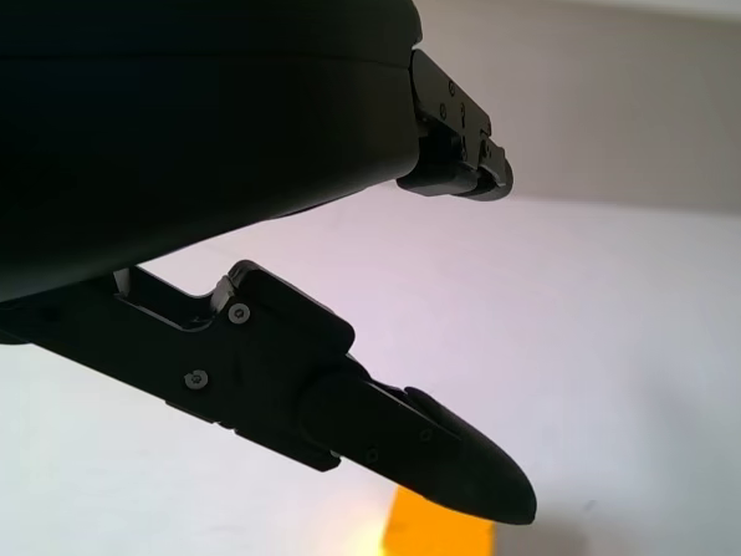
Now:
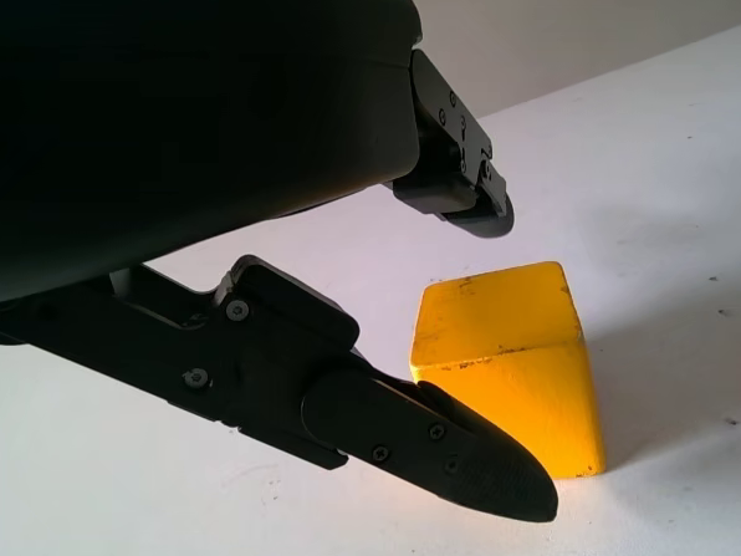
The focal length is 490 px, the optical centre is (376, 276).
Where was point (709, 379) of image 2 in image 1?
out of view
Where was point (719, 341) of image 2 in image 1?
[565, 530]
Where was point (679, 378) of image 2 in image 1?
[531, 549]
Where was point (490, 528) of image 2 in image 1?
out of view
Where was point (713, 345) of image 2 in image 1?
[561, 532]
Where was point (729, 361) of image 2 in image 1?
[565, 549]
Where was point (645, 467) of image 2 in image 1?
out of view
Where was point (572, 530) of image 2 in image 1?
out of view
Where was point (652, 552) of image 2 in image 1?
out of view
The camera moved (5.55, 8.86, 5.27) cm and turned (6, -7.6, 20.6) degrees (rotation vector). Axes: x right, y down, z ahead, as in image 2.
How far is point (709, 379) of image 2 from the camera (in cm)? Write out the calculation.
Match in image 1: out of view, so can't triangulate
Estimated depth ≈ 16.7 cm
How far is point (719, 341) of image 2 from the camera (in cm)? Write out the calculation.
Match in image 1: (565, 530)
Lens distortion: small
Corrected for the turn = (565, 530) rotated by (-6, 7.6, -20.6) degrees = (757, 512)
Shift in y = 512 − 341 = 171 px
Pixels from centre = 512 − 276 = 236 px
Depth = (focal length × move down − pixels from centre × move ahead) / shift = (490 × 8.86 − 236 × 5.27) / 171 = (4341.4 − 1243.72) / 171 = 3097.68 / 171 = 18.1 cm
